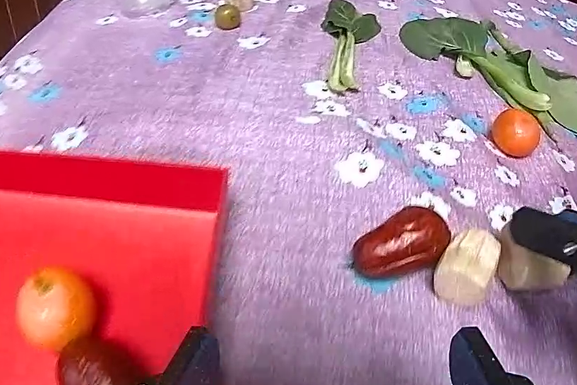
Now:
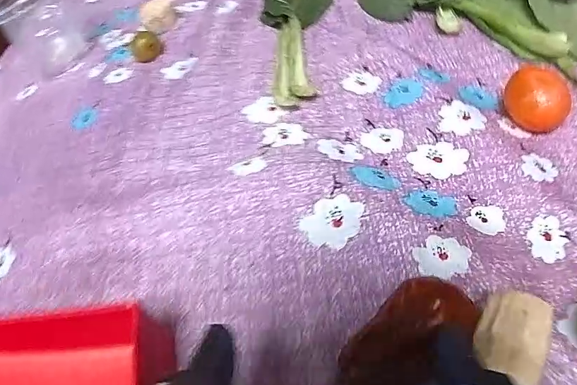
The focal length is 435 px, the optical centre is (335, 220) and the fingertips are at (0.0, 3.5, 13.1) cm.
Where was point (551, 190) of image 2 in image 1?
[512, 191]
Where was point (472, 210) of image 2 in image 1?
[455, 188]
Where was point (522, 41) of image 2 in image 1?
[515, 95]
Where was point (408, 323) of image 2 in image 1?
[404, 232]
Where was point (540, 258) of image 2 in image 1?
[496, 229]
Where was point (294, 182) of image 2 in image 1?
[337, 137]
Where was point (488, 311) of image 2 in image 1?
[458, 237]
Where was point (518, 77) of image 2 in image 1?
[505, 114]
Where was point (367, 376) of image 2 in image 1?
[368, 266]
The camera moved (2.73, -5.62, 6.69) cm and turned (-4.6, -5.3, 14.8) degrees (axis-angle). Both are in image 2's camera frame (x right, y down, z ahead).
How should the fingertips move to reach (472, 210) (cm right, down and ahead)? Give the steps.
Match in image 1: (455, 188)
Lens distortion: small
With the camera's turn undone = (455, 188) rotated by (4.6, 5.3, -14.8) degrees = (483, 115)
Shift in y = 115 − 210 = -95 px
Pixels from centre = 115 − 220 = -105 px
Depth = (focal length × move down − pixels from centre × move ahead) / shift = (435 × (-5.62) − (-105) × 6.69) / (-95) = (-2444.7 − (-702.45)) / (-95) = -1742.25 / (-95) = 18.3 cm
Right of the camera ≈ 6.0 cm
Down from the camera ≈ -0.5 cm
From the fingertips = (right, down, depth) − fingertips = (6.0, -0.5, 18.3) − (0.0, 3.5, 13.1) = (6.0, -4.0, 5.2) cm
Is that point where the fingertips would close? no
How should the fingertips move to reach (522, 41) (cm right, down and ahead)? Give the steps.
Match in image 1: (515, 95)
Lens distortion: large, but it mostly cancels out here
With the camera's turn undone = (515, 95) rotated by (4.6, 5.3, -14.8) degrees = (524, 0)
Shift in y = 0 − 41 = -41 px
Pixels from centre = 0 − 220 = -220 px
Depth = (focal length × move down − pixels from centre × move ahead) / shift = (435 × (-5.62) − (-220) × 6.69) / (-41) = (-2444.7 − (-1471.8)) / (-41) = -972.9 / (-41) = 23.7 cm
Right of the camera ≈ 11.7 cm
Down from the camera ≈ -11.2 cm
From the fingertips = (right, down, depth) − fingertips = (11.7, -11.2, 23.7) − (0.0, 3.5, 13.1) = (11.7, -14.7, 10.6) cm
Is that point where the fingertips would close? no
